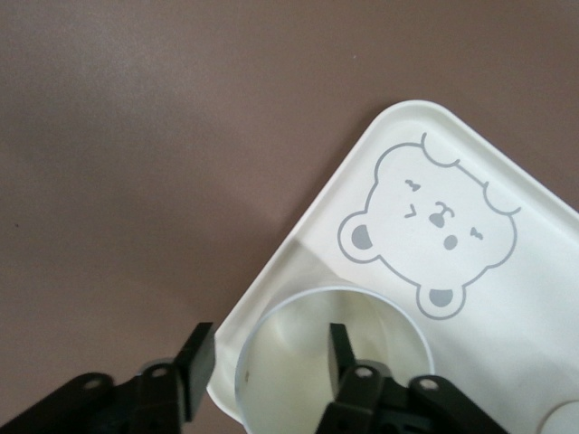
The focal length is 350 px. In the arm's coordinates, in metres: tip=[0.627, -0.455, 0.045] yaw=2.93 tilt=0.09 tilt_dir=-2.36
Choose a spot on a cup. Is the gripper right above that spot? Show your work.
Cup: pixel (282, 372)
Going straight down, the gripper lands at: (271, 325)
Offset right in the image: about 0.006 m
Offset up in the image: about -0.022 m
Image right, in the arm's axes = (cos(yaw), sin(yaw)) = (cos(2.93), sin(2.93)) = (-0.978, 0.210)
Image up, in the arm's axes = (-sin(yaw), cos(yaw)) = (-0.210, -0.978)
Move = offset right * image right + offset up * image up = 0.006 * (-0.978, 0.210) + (-0.022) * (-0.210, -0.978) = (-0.001, 0.023) m
Goal = tip + move = (0.627, -0.455) + (-0.001, 0.023) = (0.626, -0.432) m
Length of the move = sqrt((-0.001)^2 + 0.023^2) = 0.023 m
Lined up (within 0.02 m)? 0.023 >= 0.02, so no
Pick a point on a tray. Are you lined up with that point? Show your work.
Tray: pixel (427, 219)
Going straight down, the gripper lands at: (271, 325)
Offset right in the image: about 0.097 m
Offset up in the image: about 0.061 m
Image right, in the arm's axes = (cos(yaw), sin(yaw)) = (cos(2.93), sin(2.93)) = (-0.978, 0.210)
Image up, in the arm's axes = (-sin(yaw), cos(yaw)) = (-0.210, -0.978)
Move = offset right * image right + offset up * image up = 0.097 * (-0.978, 0.210) + 0.061 * (-0.210, -0.978) = (-0.108, -0.039) m
Goal = tip + move = (0.627, -0.455) + (-0.108, -0.039) = (0.519, -0.494) m
Length of the move = sqrt((-0.108)^2 + (-0.039)^2) = 0.115 m
Lined up (within 0.02 m)? 0.115 >= 0.02, so no
